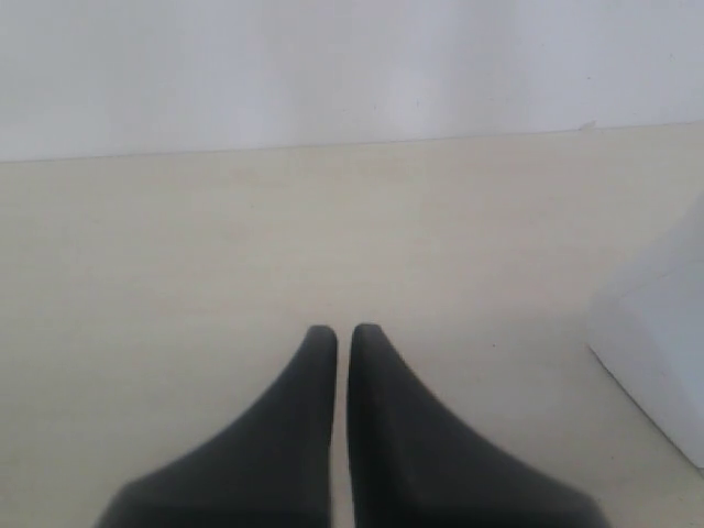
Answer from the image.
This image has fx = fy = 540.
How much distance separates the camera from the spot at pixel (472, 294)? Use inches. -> Its depth is about 16.7 in.
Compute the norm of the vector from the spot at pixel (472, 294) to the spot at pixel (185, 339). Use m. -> ~0.219 m
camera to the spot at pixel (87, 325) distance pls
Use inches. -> Close to 16.0 in.
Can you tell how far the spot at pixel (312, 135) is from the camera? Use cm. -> 67.4 cm, roughly.
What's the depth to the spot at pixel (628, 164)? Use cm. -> Somewhere near 61.4 cm.
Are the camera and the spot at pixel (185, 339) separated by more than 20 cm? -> Yes
